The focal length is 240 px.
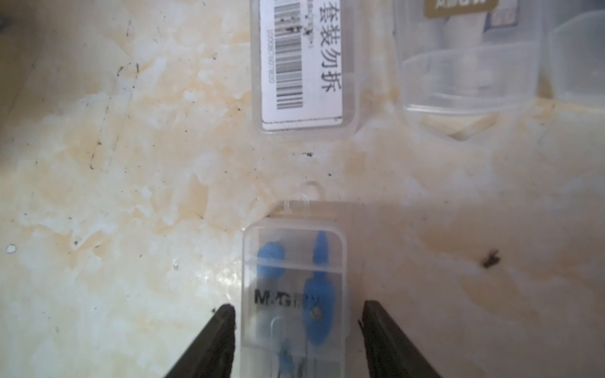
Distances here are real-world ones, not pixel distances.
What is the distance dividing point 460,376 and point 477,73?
110 mm

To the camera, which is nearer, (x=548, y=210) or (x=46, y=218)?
(x=548, y=210)

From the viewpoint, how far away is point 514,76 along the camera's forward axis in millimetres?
89

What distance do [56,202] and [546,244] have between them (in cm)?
23.4

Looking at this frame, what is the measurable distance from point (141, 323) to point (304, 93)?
0.13 metres

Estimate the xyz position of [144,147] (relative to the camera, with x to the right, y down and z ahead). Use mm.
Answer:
(-82, -20, 120)

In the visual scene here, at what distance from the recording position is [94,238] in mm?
125

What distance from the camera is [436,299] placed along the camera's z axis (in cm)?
9.7

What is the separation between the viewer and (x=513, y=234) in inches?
3.67

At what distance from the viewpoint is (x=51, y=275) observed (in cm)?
12.9

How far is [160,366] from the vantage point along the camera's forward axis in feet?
0.39

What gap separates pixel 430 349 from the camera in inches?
3.82

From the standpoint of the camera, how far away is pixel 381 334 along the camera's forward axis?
0.08m

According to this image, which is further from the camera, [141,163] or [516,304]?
[141,163]

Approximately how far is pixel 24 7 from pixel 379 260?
23.6 centimetres

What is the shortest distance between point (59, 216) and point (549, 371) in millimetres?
237

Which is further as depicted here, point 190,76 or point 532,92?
point 190,76

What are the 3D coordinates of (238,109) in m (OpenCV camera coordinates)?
(-0.030, -0.035, 0.112)

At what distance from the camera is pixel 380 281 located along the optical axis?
100mm

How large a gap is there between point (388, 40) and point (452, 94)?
0.03 metres

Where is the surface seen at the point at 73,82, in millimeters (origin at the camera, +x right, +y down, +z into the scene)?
(-128, -55, 128)
